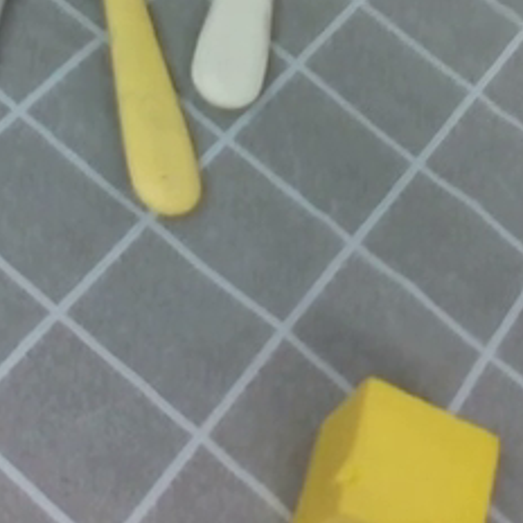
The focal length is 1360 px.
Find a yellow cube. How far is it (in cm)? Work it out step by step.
Position in the image: (402, 472)
Edge pixels: (312, 463), (485, 514)
Apparent span = sqrt((485 - 312)^2 + (514 - 463)^2) = 180 px
Actual span ≈ 4.4 cm
Distance from the camera = focal length * actual span / apparent span = 1360 * 4.4 / 180 = 33.2 cm
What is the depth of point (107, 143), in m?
0.396
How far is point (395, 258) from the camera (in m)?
0.406
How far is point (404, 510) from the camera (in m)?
0.322
